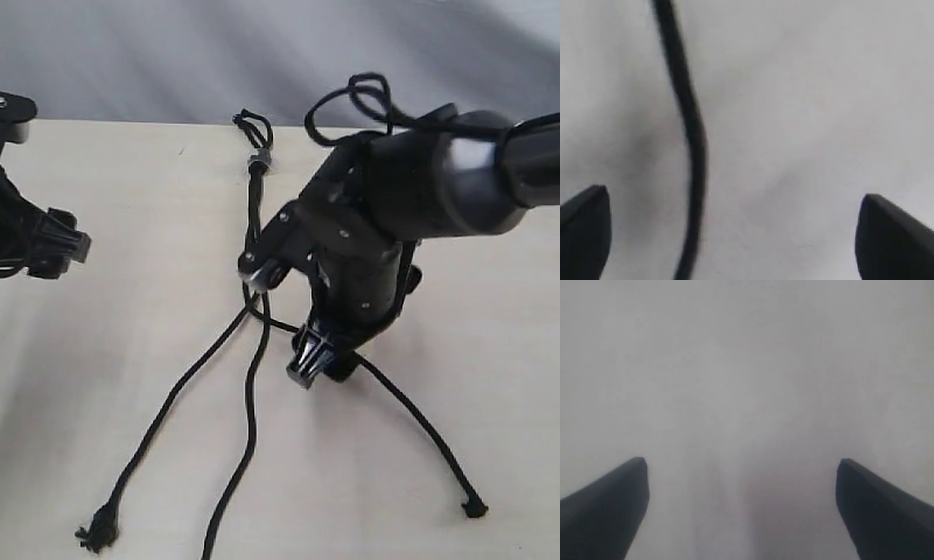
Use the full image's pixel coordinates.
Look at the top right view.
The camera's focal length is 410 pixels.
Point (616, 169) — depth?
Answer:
5.9 inches
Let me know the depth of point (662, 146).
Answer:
6.0 inches
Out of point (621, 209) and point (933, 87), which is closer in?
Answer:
Point (621, 209)
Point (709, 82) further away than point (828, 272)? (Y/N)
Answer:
N
